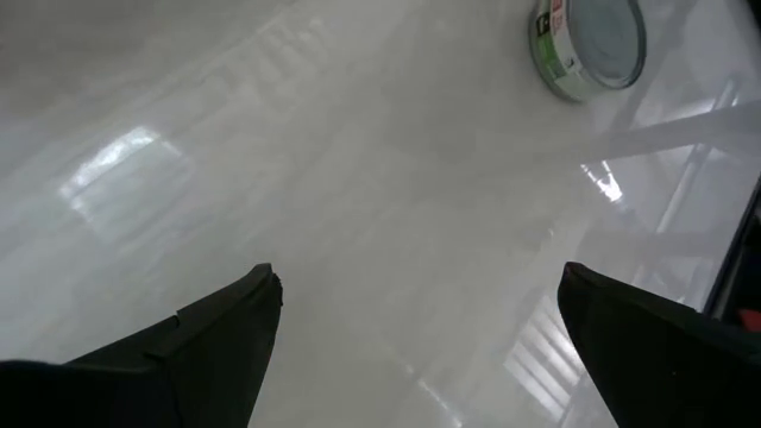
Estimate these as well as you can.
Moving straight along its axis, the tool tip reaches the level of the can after 18.3cm.
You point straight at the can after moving 12.5cm right and 8.3cm up.
